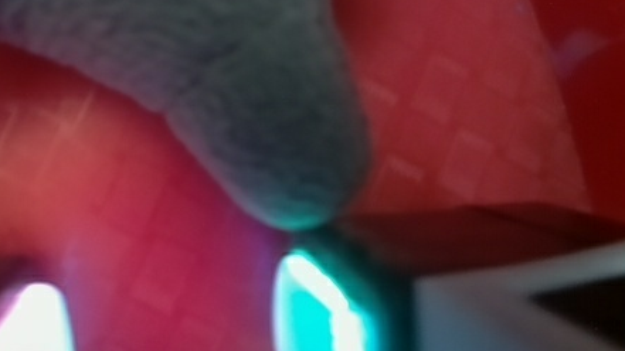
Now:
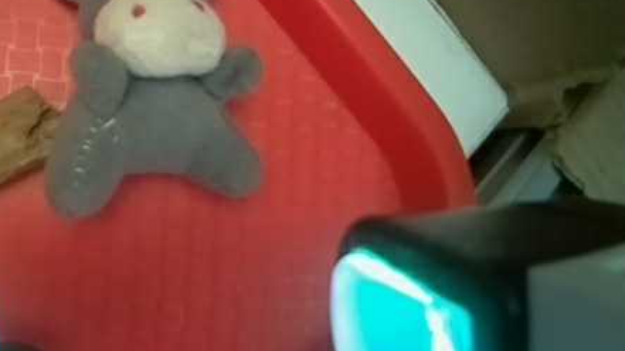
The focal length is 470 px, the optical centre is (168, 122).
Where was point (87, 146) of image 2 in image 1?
moved
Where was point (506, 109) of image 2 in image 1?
out of view
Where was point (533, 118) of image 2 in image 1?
out of view
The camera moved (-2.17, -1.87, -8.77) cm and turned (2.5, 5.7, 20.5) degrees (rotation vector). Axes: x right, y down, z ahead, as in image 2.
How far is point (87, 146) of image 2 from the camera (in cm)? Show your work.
Match in image 1: it moved, so can't triangulate
Depth ≈ 11.9 cm
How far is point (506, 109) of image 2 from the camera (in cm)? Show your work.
Match in image 1: out of view, so can't triangulate
Depth ≈ 17.0 cm
